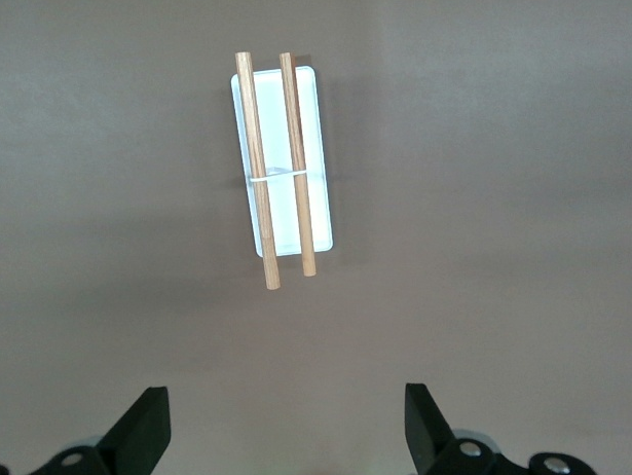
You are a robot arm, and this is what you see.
**What depth does the camera see point [402, 107] at?**
approx. 51.5 cm

**What depth does the camera see point [532, 113] at?**
approx. 52.0 cm

**What depth does the camera see point [122, 161] at?**
approx. 52.1 cm

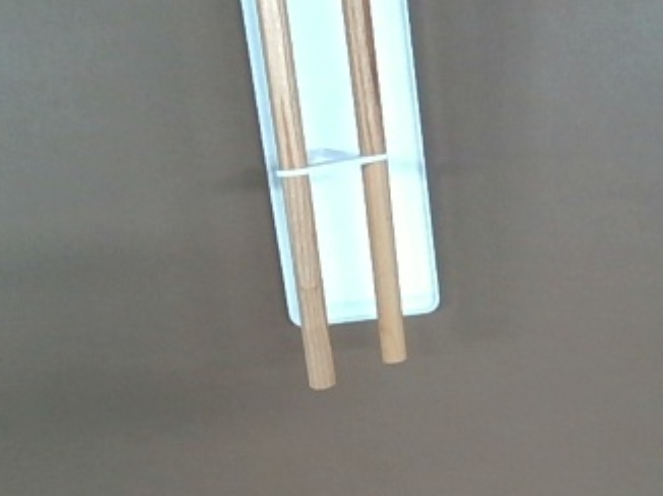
**What depth does the camera see point [594, 370] at?**
approx. 55.1 cm

**What depth does the camera see point [535, 393] at?**
approx. 55.7 cm

**What depth does the camera see point [141, 275] at?**
approx. 56.1 cm

